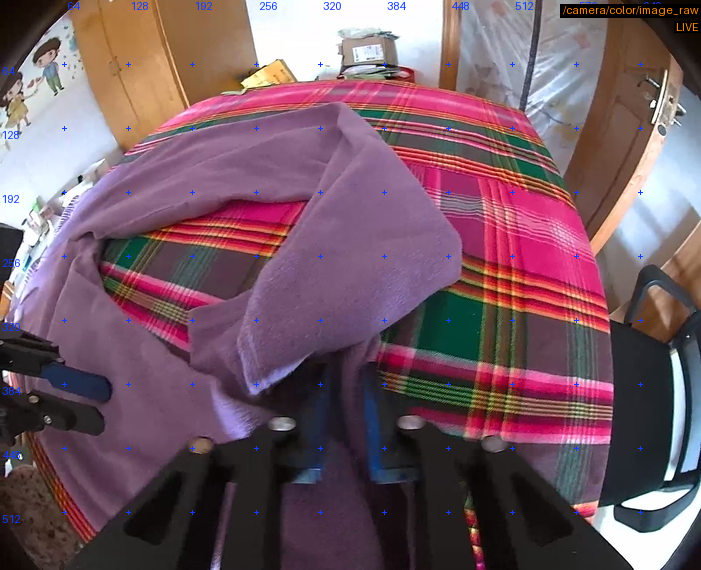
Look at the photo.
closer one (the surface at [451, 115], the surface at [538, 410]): surface at [538, 410]
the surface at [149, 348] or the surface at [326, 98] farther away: surface at [326, 98]
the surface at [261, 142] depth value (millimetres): 218
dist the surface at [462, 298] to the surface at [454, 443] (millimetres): 93
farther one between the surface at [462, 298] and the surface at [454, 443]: surface at [462, 298]
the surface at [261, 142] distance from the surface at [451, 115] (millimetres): 250
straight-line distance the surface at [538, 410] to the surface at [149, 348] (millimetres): 220
